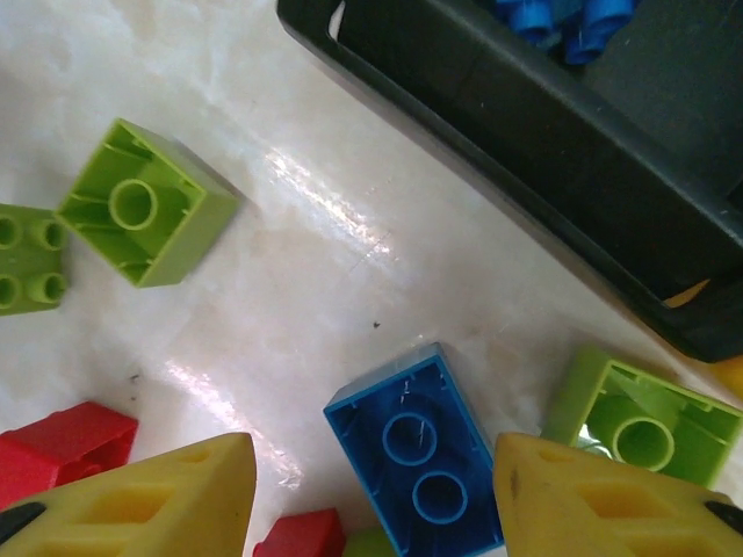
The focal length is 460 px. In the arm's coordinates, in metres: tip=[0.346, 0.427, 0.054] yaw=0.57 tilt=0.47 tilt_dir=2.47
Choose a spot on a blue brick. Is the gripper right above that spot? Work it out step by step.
Blue brick: pixel (416, 455)
Going straight down, the gripper lands at: (387, 423)
Offset right in the picture ~ 0.008 m
Offset up in the picture ~ -0.008 m
Picture right, in the arm's axes = (cos(yaw), sin(yaw)) = (cos(0.57), sin(0.57)) = (0.842, 0.540)
Picture up, in the arm's axes = (-sin(yaw), cos(yaw)) = (-0.540, 0.842)
Move = offset right * picture right + offset up * picture up = 0.008 * (0.842, 0.540) + (-0.008) * (-0.540, 0.842) = (0.011, -0.002) m
Target = tip + move = (0.346, 0.427) + (0.011, -0.002) = (0.357, 0.425) m
Length of the move = sqrt(0.011**2 + (-0.002)**2) = 0.011 m
Lined up (within 0.02 m)? 0.011 < 0.02, so yes
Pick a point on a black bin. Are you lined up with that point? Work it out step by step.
Black bin: pixel (546, 151)
Going straight down, the gripper lands at: (387, 423)
Offset right in the picture ~ 0.034 m
Offset up in the picture ~ 0.061 m
Picture right, in the arm's axes = (cos(yaw), sin(yaw)) = (cos(0.57), sin(0.57)) = (0.842, 0.540)
Picture up, in the arm's axes = (-sin(yaw), cos(yaw)) = (-0.540, 0.842)
Move = offset right * picture right + offset up * picture up = 0.034 * (0.842, 0.540) + 0.061 * (-0.540, 0.842) = (-0.004, 0.070) m
Target = tip + move = (0.346, 0.427) + (-0.004, 0.070) = (0.342, 0.497) m
Length of the move = sqrt((-0.004)**2 + 0.070**2) = 0.070 m
Lined up (within 0.02 m)? 0.070 >= 0.02, so no
